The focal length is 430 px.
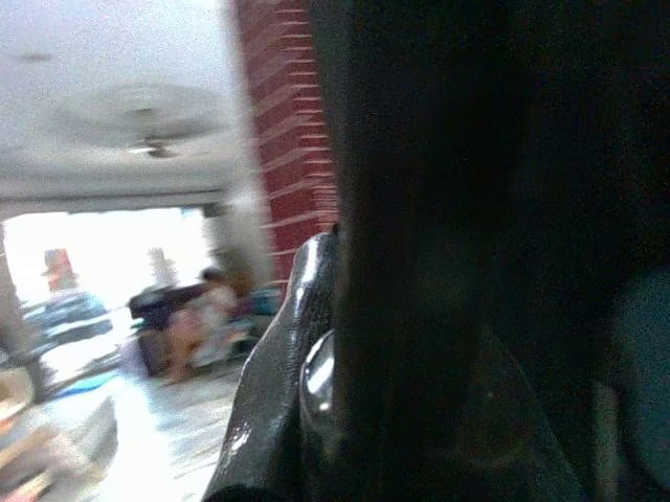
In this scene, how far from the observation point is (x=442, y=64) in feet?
0.20

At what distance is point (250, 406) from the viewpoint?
2.39 inches

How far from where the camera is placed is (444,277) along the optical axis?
0.223 feet

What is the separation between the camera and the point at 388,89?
0.209ft

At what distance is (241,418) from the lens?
0.06m

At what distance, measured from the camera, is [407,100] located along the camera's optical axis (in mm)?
63

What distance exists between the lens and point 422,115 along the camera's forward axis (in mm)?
64

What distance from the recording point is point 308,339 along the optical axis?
6.8 centimetres

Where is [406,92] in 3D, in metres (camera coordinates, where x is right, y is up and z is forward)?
(0.010, 0.023, 0.063)

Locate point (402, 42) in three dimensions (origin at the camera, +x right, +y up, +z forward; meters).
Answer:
(0.009, 0.029, 0.060)

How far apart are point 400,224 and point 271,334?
0.03m

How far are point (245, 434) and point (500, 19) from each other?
2.50 inches

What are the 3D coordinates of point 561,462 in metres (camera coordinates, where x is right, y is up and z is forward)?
(0.034, -0.033, 0.065)

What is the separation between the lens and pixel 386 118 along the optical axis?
6.4 centimetres
